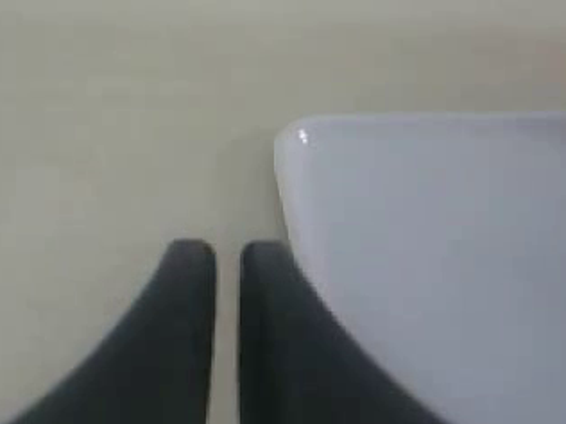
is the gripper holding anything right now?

no, there's nothing held between its fingers.

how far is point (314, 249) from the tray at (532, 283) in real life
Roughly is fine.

They're about 0.09 m apart.

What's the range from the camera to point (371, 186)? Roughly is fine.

The camera is 0.43 m from point (371, 186).

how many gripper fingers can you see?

there are two dark gripper fingers in view.

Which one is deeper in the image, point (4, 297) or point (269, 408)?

Point (4, 297), it's more distant.

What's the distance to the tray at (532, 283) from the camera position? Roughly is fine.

The depth is 0.39 m.

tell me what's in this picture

a blurry close-up of a white, tray-like object with a rounded corner on a plain beige surface, with dark gripper fingers at the bottom.

